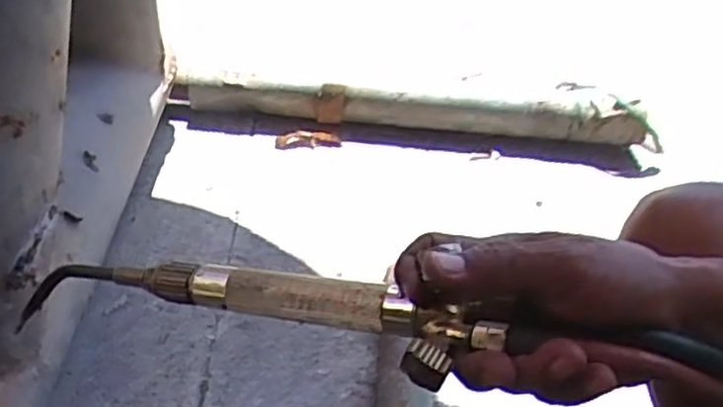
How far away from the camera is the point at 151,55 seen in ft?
3.419

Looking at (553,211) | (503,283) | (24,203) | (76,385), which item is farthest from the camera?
(553,211)

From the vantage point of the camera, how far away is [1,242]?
2.053 ft

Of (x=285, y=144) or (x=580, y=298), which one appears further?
(x=285, y=144)

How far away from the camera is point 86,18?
911 millimetres

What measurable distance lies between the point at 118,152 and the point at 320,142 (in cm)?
36.4

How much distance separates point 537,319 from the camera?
0.343m

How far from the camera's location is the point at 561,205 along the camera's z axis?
4.181ft

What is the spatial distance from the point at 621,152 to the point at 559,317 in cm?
98.1

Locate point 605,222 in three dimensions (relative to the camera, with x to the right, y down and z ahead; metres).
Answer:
(0.430, 0.034, 1.267)

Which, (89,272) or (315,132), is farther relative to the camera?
(315,132)

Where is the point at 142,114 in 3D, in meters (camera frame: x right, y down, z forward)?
(-0.300, -0.123, 0.988)

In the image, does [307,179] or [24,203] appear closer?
[24,203]

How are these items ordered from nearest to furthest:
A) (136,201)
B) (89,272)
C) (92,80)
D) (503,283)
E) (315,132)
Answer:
1. (503,283)
2. (89,272)
3. (92,80)
4. (136,201)
5. (315,132)

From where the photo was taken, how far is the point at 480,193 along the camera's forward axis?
1.258 metres

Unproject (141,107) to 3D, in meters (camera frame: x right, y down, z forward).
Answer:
(-0.305, -0.133, 0.997)

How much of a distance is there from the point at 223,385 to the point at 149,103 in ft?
1.417

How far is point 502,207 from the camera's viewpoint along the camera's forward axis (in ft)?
4.180

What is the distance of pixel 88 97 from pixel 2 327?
0.361 meters

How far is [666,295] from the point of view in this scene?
33.5 centimetres

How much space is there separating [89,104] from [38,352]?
0.342 meters

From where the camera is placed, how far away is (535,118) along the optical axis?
3.974ft

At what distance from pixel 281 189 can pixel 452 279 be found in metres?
0.945
